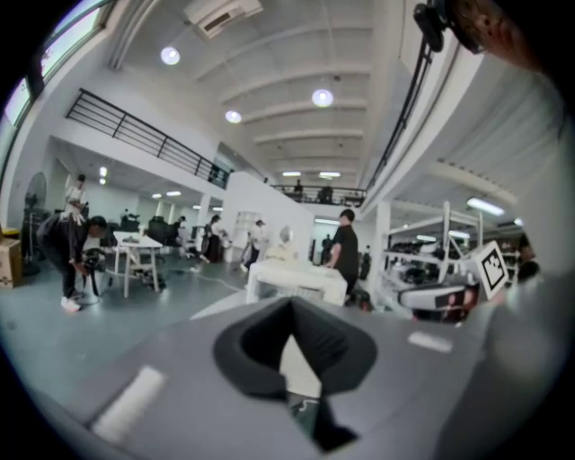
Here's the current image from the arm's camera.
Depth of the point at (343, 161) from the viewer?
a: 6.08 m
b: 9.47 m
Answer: a
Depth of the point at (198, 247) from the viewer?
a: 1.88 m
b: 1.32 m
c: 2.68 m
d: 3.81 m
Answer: d
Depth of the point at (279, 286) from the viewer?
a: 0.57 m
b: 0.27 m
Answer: a
